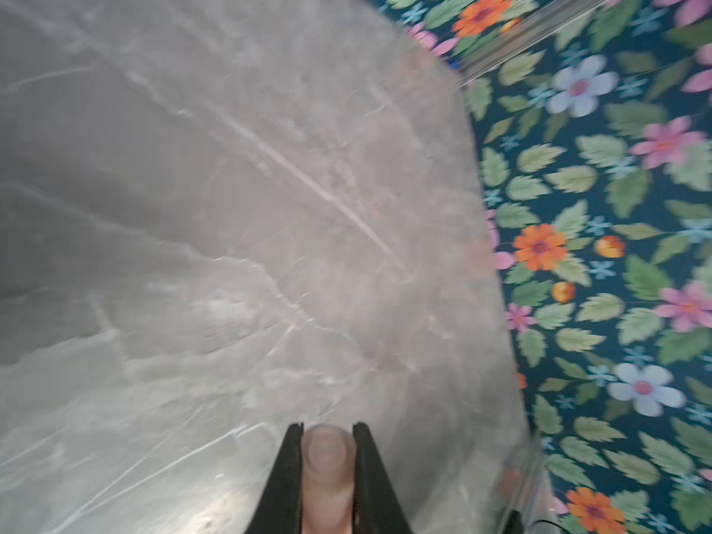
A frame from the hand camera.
The z-distance from the camera to the surface at (494, 74) is 0.644 m.
How much farther the surface at (683, 455) is than the surface at (208, 188) from the camera: 0.353 m.
The picture puts the surface at (529, 224) at a depth of 0.643 m.
From the lens, the surface at (80, 142) is about 0.148 m away.
